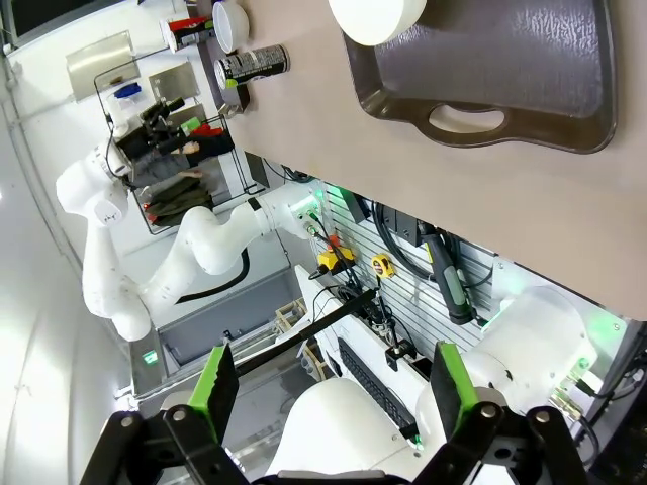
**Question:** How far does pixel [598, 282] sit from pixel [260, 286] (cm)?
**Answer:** approx. 452.4 cm

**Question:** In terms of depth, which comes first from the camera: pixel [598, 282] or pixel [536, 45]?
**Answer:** pixel [536, 45]

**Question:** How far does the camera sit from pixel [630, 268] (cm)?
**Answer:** approx. 20.7 cm

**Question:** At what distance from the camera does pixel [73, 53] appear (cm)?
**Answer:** approx. 239.0 cm

